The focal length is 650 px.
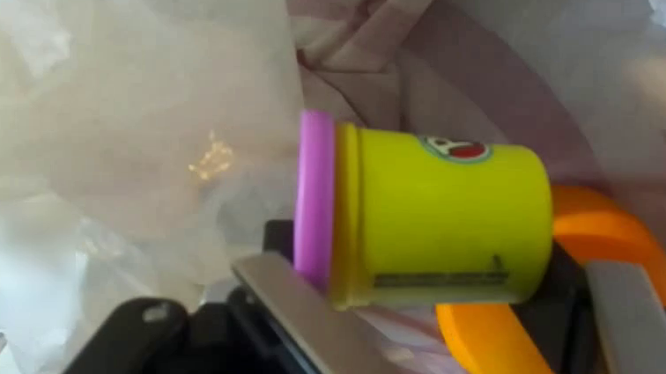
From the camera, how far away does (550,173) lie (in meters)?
0.231

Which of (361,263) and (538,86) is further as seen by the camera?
(538,86)

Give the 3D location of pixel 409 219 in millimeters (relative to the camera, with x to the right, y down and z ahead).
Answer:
(16, 7, 136)

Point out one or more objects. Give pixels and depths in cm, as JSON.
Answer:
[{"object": "small yellow can", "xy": [451, 209], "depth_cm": 13.9}, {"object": "purple lid", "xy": [314, 194], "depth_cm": 12.9}]

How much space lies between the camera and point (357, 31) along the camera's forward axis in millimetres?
217

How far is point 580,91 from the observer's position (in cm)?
21.7

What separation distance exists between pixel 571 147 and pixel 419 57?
6.0 cm

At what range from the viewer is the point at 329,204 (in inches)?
5.08

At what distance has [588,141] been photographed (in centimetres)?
22.3

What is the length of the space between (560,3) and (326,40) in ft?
0.243

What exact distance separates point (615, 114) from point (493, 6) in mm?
53

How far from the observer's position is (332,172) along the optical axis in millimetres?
131

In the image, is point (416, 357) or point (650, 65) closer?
point (650, 65)

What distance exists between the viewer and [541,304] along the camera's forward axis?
0.154 m

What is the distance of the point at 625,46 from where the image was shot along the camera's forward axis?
0.677ft

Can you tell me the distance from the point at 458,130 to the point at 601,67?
0.162 ft

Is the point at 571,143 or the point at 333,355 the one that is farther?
the point at 571,143

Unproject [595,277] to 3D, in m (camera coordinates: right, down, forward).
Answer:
(0.053, 0.018, 0.136)
